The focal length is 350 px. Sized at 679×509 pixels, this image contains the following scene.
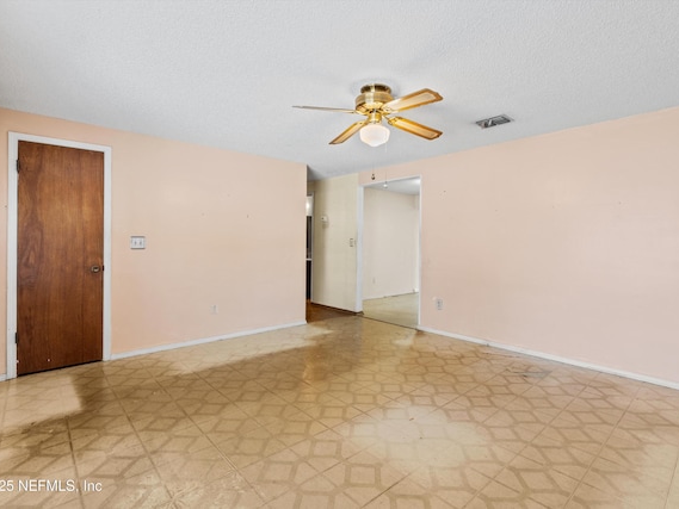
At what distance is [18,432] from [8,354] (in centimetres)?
131

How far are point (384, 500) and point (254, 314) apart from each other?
3.45 metres

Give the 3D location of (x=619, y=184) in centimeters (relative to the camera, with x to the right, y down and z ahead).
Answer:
(265, -66, 318)

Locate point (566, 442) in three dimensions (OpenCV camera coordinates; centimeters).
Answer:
(140, 116, 209)

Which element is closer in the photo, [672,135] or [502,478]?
[502,478]

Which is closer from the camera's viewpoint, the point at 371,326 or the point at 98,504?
the point at 98,504

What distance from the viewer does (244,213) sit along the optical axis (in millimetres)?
4672

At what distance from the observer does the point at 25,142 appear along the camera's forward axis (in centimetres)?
329

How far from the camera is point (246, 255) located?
472 cm

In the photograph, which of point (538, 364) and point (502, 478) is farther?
point (538, 364)

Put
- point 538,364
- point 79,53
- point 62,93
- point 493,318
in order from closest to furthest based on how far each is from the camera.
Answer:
point 79,53, point 62,93, point 538,364, point 493,318

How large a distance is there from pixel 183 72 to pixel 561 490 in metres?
3.37

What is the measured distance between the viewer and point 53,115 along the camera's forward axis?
11.0 feet

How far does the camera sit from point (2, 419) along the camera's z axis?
248 cm

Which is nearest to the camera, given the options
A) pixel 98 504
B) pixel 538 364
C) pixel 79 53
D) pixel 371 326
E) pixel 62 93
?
pixel 98 504

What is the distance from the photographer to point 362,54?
7.18 ft

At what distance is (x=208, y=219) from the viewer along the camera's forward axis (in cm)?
437

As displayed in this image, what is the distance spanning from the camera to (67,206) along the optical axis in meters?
3.49

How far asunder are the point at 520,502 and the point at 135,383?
2.99 meters

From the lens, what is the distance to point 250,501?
1647 millimetres

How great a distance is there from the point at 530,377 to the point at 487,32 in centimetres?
284

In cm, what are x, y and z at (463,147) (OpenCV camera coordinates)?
(153, -132, 422)

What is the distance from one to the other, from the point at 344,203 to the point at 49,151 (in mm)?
3886
